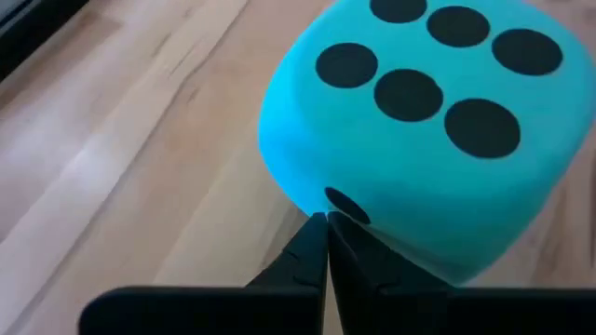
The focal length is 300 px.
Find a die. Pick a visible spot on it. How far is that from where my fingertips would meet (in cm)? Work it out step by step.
Where the fingertips would meet: at (328, 222), depth ≈ 11.0 cm
Die: at (426, 113), depth ≈ 8.0 cm
Forward = object depth − fingertip depth = 8.0 − 11.0 = -3.0 cm
Right of the fingertips ≈ 2.4 cm
Down from the fingertips ≈ -3.4 cm
Distance = √(forward² + right² + down²) = √((-3.0)² + 2.4² + (-3.4)²) = 5.1 cm
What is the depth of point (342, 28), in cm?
9.3
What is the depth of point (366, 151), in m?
0.079
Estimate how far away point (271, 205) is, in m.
0.154
